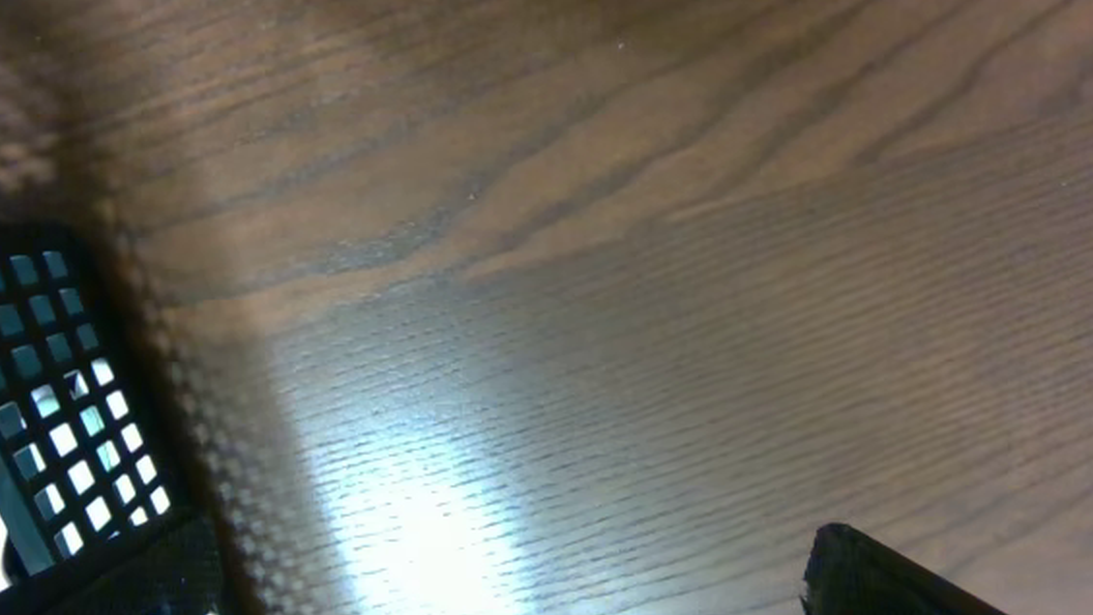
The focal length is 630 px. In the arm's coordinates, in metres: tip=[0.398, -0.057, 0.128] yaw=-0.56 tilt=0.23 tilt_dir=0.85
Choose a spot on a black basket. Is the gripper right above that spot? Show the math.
Black basket: at (2, 308)
Where the gripper would land: (494, 354)
Offset right in the picture ≈ -0.136 m
Offset up in the picture ≈ 0.026 m
Picture right, in the arm's axes = (cos(yaw), sin(yaw)) = (cos(-0.56), sin(-0.56)) = (0.847, -0.531)
Picture up, in the arm's axes = (-sin(yaw), cos(yaw)) = (0.531, 0.847)
Move = offset right * picture right + offset up * picture up = -0.136 * (0.847, -0.531) + 0.026 * (0.531, 0.847) = (-0.101, 0.094) m
Goal = tip + move = (0.398, -0.057) + (-0.101, 0.094) = (0.297, 0.037) m
Length of the move = sqrt((-0.101)^2 + 0.094^2) = 0.138 m
Lined up (within 0.02 m)? 0.138 >= 0.02, so no
